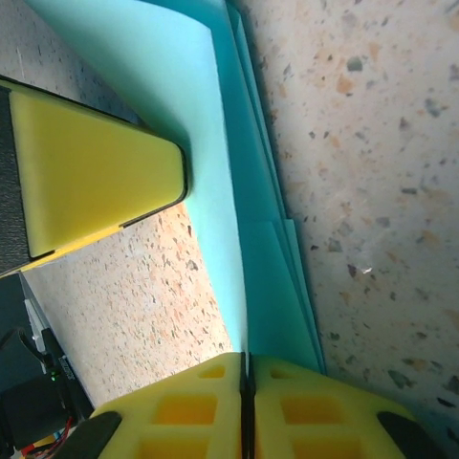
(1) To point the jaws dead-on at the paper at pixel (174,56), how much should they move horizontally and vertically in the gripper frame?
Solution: 17 millimetres to the left, 71 millimetres up
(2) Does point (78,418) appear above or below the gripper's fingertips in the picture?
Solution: below
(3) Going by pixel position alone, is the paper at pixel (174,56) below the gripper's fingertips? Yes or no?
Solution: no
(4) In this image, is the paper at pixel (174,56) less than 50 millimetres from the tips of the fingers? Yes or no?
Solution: no
